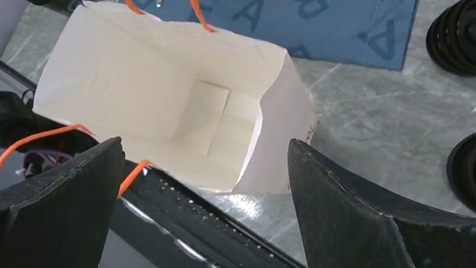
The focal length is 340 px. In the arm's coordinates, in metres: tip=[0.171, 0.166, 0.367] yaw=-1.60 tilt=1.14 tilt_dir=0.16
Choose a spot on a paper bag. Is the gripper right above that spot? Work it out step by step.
Paper bag: at (208, 103)
Where the gripper would land: (312, 173)
Gap right in the picture ≈ -0.157 m
Gap up in the picture ≈ 0.112 m
Picture right, in the arm's axes = (cos(yaw), sin(yaw)) = (cos(-1.60), sin(-1.60)) = (-0.029, -1.000)
Picture up, in the arm's axes = (-sin(yaw), cos(yaw)) = (1.000, -0.029)
Move = gap right * picture right + gap up * picture up = -0.157 * (-0.029, -1.000) + 0.112 * (1.000, -0.029) = (0.117, 0.154) m
Target = tip + move = (0.171, 0.166) + (0.117, 0.154) = (0.288, 0.320) m
Length of the move = sqrt(0.117^2 + 0.154^2) = 0.193 m
Lined up (within 0.02 m)? 0.193 >= 0.02, so no
